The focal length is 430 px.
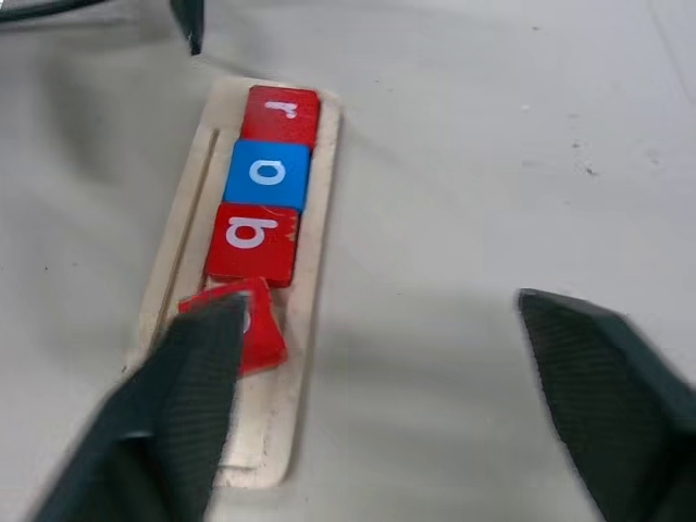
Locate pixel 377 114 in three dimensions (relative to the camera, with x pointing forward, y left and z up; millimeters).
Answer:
(202, -17, 69)

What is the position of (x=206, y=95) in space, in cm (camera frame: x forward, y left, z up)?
(20.1, 6.4, 7.8)

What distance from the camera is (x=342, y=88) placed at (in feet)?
0.68

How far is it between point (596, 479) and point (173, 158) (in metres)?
0.18

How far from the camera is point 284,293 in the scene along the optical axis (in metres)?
0.16

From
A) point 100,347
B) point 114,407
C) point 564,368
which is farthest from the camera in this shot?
point 100,347

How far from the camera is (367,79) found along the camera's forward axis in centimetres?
21.0

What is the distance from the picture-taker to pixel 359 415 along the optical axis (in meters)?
0.15

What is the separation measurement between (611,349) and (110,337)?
15.3cm

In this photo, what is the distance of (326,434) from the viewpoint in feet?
0.48

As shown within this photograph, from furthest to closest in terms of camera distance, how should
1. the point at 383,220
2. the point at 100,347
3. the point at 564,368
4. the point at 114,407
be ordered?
the point at 383,220, the point at 100,347, the point at 564,368, the point at 114,407

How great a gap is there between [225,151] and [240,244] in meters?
0.05

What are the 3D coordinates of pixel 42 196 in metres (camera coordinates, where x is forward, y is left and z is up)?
(0.173, 0.122, 0.027)

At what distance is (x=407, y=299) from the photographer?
16.9 cm

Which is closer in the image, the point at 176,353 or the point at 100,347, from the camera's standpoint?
the point at 176,353

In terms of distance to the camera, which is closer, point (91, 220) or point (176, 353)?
point (176, 353)

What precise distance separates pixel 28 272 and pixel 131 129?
7.4 centimetres

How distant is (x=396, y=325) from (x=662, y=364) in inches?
4.02

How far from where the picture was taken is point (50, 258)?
0.16 meters

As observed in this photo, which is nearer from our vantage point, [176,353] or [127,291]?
[176,353]

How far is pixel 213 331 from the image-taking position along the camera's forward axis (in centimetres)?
7.9

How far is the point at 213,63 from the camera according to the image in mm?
208

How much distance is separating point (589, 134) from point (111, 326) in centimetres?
22.9
